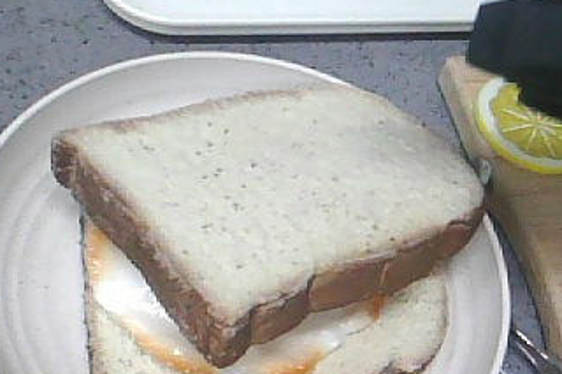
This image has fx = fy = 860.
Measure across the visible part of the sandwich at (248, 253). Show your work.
True size: about 14.7 cm
Opposite edges: (84, 283), (482, 212)
Size in the image = sqrt((482 - 84)^2 + (283 - 212)^2) = 404 px
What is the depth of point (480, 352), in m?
0.317
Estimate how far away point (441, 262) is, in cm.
33.2
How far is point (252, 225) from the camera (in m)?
0.280
